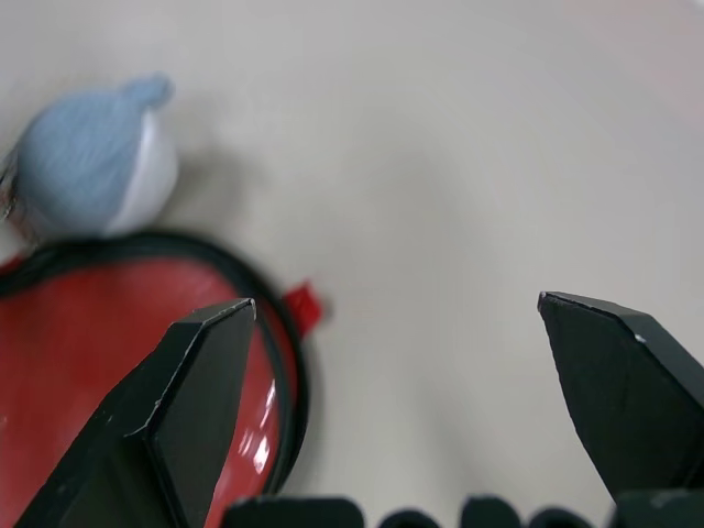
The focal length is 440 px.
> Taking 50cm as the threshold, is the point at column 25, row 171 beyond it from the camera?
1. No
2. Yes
1
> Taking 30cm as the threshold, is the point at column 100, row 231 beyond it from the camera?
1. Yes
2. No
2
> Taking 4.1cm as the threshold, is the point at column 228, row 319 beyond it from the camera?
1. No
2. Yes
2
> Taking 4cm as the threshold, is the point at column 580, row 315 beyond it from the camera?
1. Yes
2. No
1
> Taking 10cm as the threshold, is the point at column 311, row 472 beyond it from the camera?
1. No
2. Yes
2
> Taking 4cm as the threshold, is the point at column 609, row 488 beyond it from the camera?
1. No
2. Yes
2
